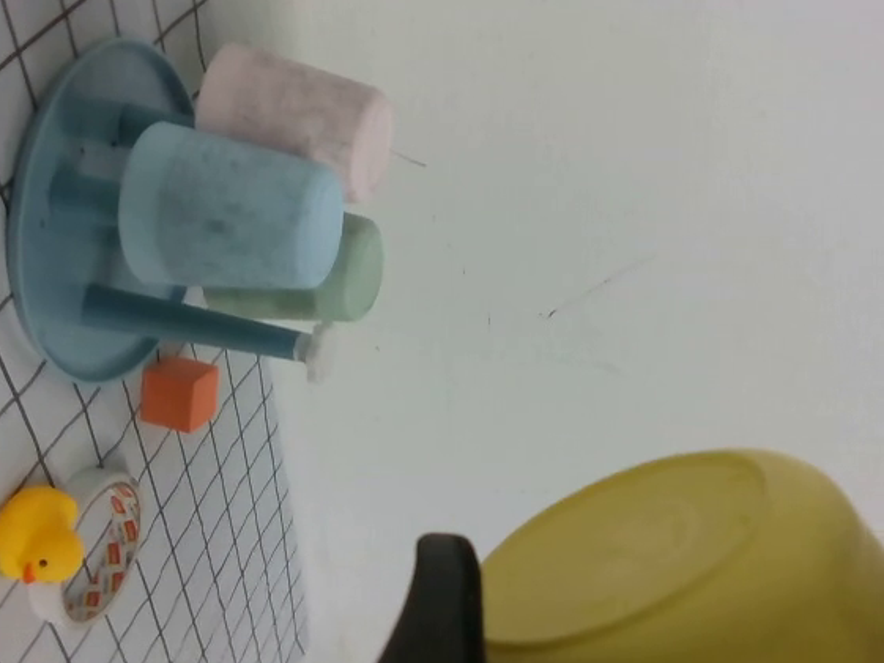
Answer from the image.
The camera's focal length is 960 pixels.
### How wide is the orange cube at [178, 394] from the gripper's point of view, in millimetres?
In reality, the orange cube at [178, 394] is 47 millimetres wide.

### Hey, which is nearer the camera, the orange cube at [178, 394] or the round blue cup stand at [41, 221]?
Of the orange cube at [178, 394] and the round blue cup stand at [41, 221], nearest the camera position is the round blue cup stand.

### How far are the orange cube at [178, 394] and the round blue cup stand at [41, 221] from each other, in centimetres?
The 3D distance between the orange cube at [178, 394] and the round blue cup stand at [41, 221] comes to 15.3 centimetres.

